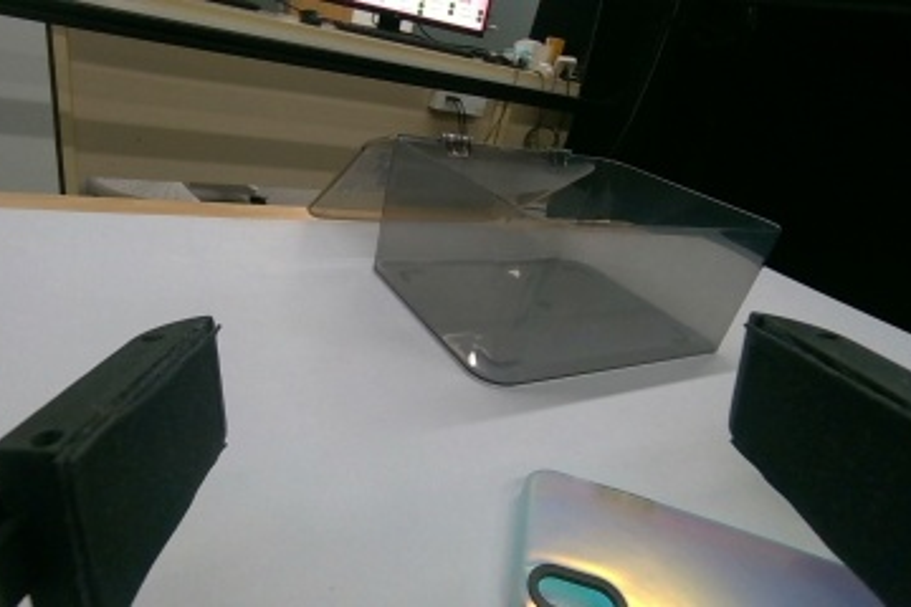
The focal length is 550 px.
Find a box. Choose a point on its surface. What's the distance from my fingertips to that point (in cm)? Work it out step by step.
Where the fingertips would meet: at (465, 340), depth: about 11.4 cm
Box: at (568, 266), depth: about 27.9 cm
Ahead = object depth - fingertip depth = 27.9 - 11.4 = 16.5 cm
Right of the fingertips: about 6.6 cm
Down from the fingertips: about -2.6 cm
Distance = sqrt(ahead^2 + right^2 + down^2) = sqrt(16.5^2 + 6.6^2 + (-2.6)^2) = 18.0 cm
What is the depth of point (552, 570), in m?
0.189
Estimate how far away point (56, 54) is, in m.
1.151
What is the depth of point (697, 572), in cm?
20.5
